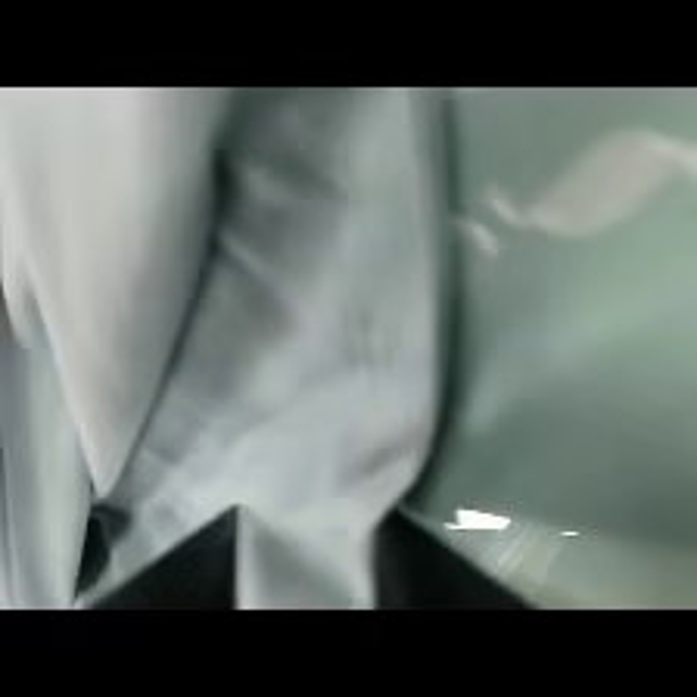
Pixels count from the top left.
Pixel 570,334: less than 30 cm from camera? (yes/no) yes
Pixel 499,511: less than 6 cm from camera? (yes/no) no
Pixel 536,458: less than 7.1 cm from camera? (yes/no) no
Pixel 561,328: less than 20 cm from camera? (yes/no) yes
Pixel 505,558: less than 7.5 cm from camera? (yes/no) no
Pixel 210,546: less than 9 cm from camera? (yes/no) no
